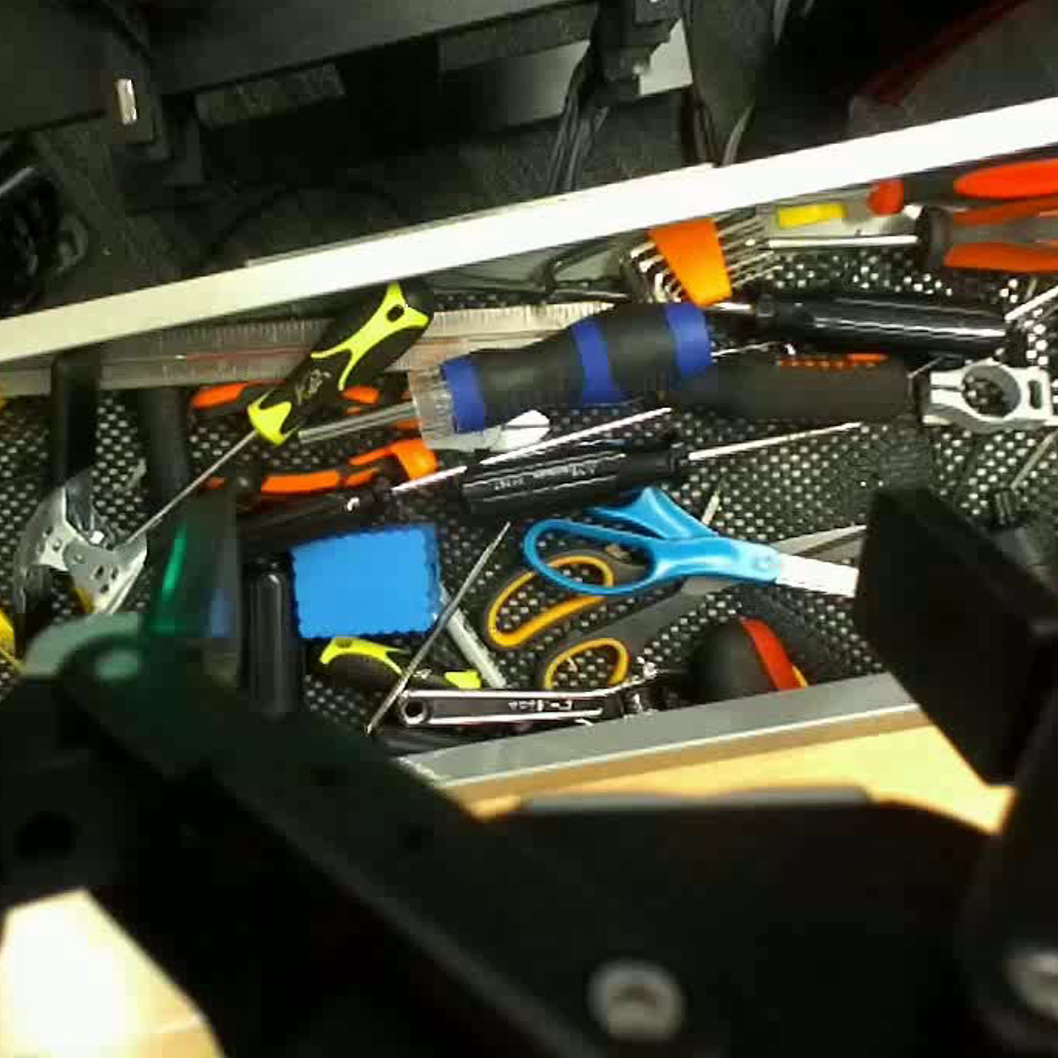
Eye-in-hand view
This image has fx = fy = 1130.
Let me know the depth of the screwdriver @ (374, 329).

Roughly 0.533 m.

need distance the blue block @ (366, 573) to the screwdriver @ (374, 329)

Roughly 0.121 m.

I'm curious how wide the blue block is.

Roughly 0.072 m.

